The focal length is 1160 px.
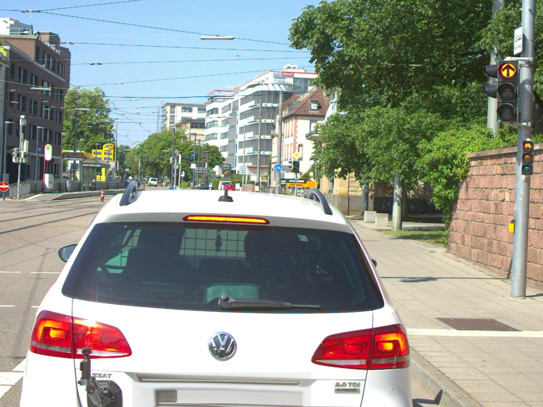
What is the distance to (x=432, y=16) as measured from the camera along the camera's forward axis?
87.7 feet

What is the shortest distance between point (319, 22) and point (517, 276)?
466 inches

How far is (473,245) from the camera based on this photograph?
887 inches

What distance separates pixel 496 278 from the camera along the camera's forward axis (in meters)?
18.8

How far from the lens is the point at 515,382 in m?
8.58

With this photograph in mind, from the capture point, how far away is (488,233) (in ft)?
69.5

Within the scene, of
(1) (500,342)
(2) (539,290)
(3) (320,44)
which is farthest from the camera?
(3) (320,44)

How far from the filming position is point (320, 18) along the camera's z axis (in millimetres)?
28588

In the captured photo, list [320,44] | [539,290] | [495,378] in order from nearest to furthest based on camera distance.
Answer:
[495,378], [539,290], [320,44]

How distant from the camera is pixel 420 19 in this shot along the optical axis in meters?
24.7

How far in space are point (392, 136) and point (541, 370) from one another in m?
32.4

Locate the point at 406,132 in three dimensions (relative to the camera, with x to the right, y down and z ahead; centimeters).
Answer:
(466, -242, 4021)

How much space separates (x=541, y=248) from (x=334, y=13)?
11012mm

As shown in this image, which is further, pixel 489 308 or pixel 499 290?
pixel 499 290

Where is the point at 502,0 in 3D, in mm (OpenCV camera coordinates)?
(5447, -4753, 27487)

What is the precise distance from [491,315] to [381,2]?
46.6 feet

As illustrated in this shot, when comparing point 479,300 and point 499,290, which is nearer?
point 479,300

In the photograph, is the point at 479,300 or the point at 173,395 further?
the point at 479,300

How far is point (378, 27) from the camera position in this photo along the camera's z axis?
85.6ft

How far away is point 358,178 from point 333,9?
109 feet

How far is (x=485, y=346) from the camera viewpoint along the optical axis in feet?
34.9

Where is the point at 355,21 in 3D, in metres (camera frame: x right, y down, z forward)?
(1.92, -4.16, 26.71)

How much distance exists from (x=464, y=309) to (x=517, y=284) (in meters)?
3.88
